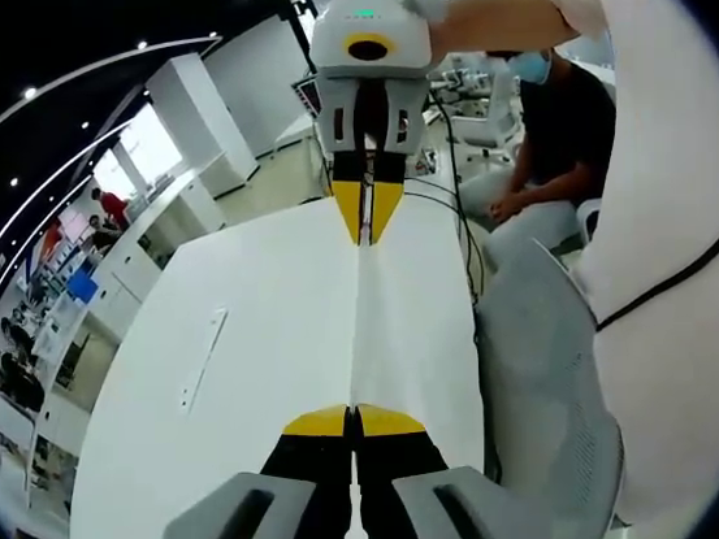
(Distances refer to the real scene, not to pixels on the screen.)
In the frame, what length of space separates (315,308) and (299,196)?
8.390 feet

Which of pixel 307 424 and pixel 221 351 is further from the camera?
pixel 221 351

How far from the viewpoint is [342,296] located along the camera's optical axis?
0.562 meters

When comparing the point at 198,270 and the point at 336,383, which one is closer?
the point at 336,383

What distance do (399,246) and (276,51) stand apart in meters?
4.901

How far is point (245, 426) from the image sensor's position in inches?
16.08

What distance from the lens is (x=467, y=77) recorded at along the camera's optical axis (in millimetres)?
2795

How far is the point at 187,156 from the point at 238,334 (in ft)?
14.895

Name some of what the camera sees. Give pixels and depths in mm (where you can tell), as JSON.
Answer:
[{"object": "grey chair", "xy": [550, 394], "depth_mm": 240}, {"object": "white tabletop", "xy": [251, 355], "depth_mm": 526}, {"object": "black cable", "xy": [471, 237]}, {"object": "clear plastic zip bag", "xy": [356, 329]}, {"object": "narrow slot plate", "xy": [203, 355], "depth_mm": 569}]

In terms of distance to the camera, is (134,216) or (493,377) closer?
(493,377)

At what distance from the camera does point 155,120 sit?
3.520 metres

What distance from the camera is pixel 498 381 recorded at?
1.088 feet

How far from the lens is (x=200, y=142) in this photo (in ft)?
11.525

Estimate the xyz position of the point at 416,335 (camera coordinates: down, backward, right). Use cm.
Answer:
(11.0, -44.3, 9.6)

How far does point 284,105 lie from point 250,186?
66.99 inches

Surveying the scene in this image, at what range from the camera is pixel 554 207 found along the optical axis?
74.4 cm

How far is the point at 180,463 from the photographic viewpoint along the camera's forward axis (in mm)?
367

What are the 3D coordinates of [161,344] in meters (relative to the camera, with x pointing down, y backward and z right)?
(0.227, -0.654, -0.599)
